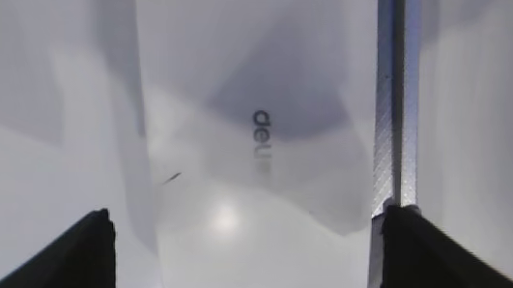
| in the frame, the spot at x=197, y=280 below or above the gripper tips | below |
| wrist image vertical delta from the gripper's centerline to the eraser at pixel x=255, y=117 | up 1 inch |
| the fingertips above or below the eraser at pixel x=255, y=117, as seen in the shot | below |
